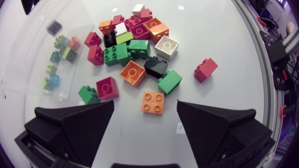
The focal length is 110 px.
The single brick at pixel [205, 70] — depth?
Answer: 5.5 inches or so.
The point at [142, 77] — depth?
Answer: 6.8 inches or so.
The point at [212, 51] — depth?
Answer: 7.1 inches or so.
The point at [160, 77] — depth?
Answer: 6.5 inches or so.
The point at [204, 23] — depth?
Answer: 8.0 inches or so.
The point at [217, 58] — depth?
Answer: 6.8 inches or so.
